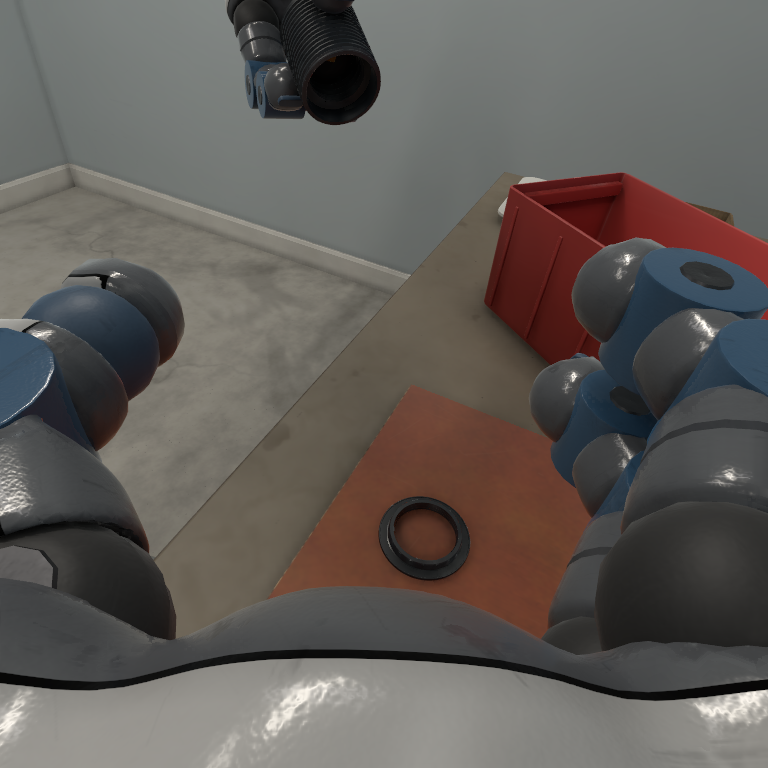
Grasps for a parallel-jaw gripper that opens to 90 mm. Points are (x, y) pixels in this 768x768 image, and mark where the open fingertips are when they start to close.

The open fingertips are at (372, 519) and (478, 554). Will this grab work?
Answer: Yes

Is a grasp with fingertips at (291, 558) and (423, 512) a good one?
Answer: No

